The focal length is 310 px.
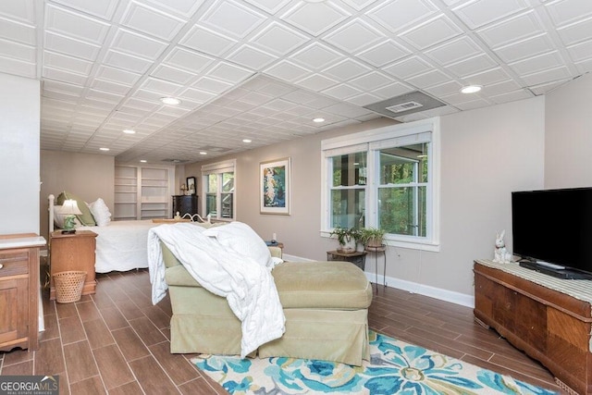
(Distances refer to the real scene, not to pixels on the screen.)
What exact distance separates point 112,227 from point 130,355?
323 centimetres

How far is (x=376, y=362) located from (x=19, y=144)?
11.1 ft

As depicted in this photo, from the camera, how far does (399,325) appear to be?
283 centimetres

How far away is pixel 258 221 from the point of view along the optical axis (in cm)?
631

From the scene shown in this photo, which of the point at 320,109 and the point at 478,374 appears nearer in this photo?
the point at 478,374

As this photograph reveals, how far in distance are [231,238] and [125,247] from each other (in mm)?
3260

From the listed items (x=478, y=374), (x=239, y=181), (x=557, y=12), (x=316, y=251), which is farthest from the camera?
(x=239, y=181)

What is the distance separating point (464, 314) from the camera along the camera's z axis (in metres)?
3.13

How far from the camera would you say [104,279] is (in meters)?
4.39

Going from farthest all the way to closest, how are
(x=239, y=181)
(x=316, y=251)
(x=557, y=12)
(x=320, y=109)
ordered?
(x=239, y=181) > (x=316, y=251) > (x=320, y=109) > (x=557, y=12)

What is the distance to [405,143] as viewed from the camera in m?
3.90

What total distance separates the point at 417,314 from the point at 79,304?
143 inches

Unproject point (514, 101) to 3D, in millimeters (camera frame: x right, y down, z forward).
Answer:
(2199, -967, 3072)

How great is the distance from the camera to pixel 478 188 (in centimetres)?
334

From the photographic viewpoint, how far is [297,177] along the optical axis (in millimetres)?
5383

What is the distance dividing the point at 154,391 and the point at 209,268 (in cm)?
77

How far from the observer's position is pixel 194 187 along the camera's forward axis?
8.48 meters

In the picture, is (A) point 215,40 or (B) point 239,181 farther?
(B) point 239,181

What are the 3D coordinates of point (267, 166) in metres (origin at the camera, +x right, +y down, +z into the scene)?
(-0.55, -0.62, 5.99)

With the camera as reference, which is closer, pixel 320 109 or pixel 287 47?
pixel 287 47

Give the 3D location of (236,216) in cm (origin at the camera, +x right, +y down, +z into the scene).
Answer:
(-136, 44, 699)

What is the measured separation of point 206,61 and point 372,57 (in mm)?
1252

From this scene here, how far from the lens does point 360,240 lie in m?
4.14
